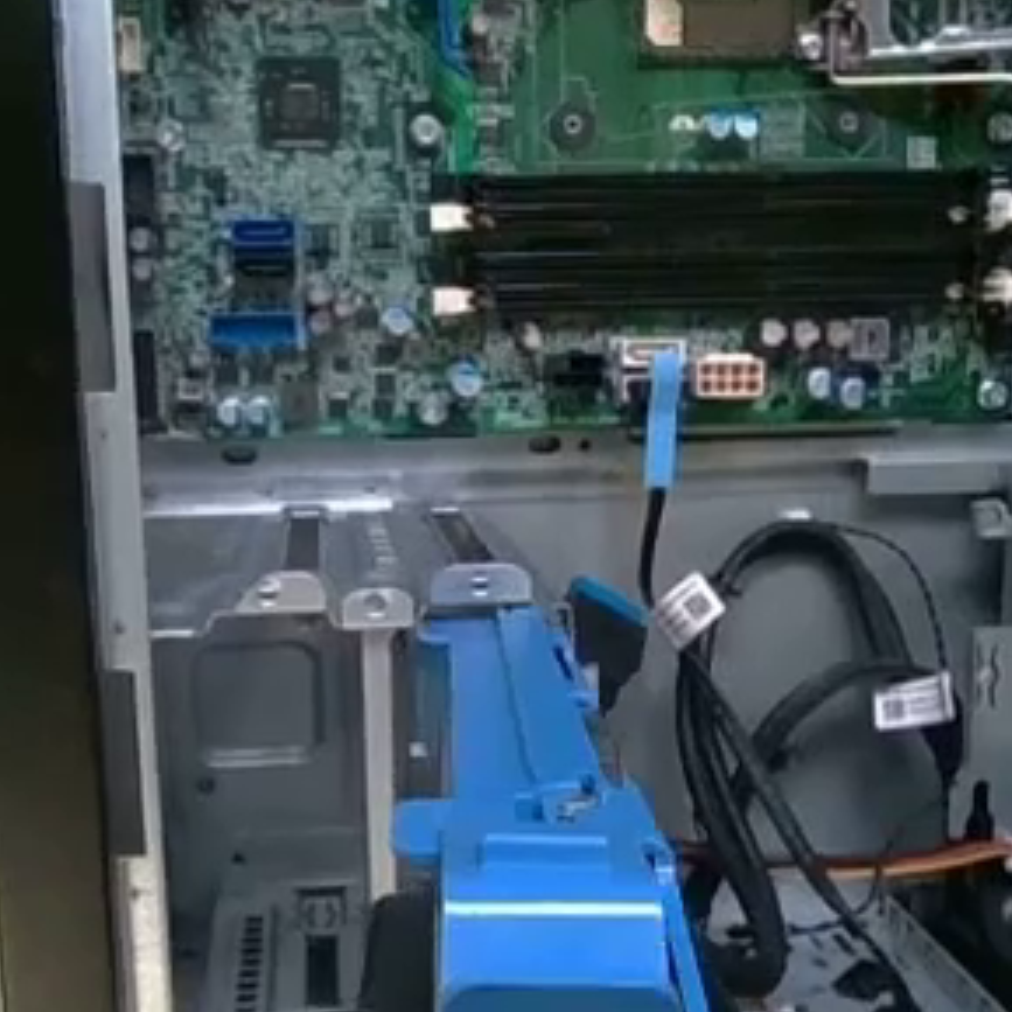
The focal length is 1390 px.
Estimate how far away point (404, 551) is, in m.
0.29
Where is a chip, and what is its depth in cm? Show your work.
Pixel: (302, 113)
Edge pixels: (299, 57), (299, 148)
Apparent size = 148 - 57 = 91 px
Physical size ≈ 2.3 cm
Distance = focal length × physical size / apparent size = 1390 × 2.3 / 91 = 35.1 cm
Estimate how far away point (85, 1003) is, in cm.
22.9
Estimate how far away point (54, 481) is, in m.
0.21
